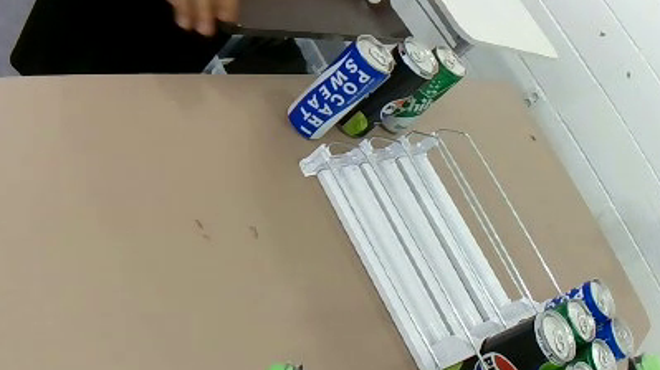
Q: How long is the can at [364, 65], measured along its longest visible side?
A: It's about 137 millimetres long.
